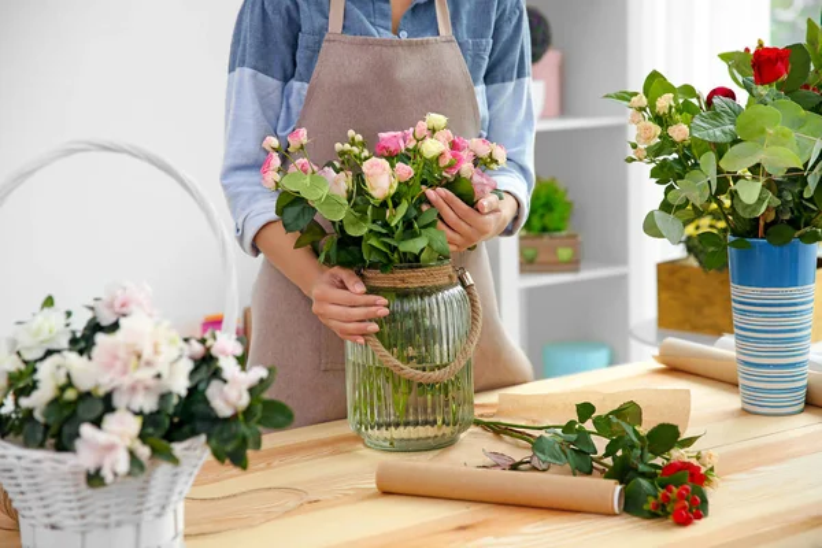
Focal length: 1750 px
Let's figure out how wide the ribbed glass jar near (422,350) is. Roughly is fine.
Answer: About 0.2 metres.
Between the blue planter near (773,324) and the brown kraft paper roll near (500,487), which object is physically bigger?
Answer: The brown kraft paper roll.
Before I pick it up, is the blue planter near (773,324) wider than 0.08 metres? Reply YES or NO.
Answer: YES.
What's the span of the ribbed glass jar near (422,350) along its longest direction? Roughly is fine.
Answer: About 0.3 metres.
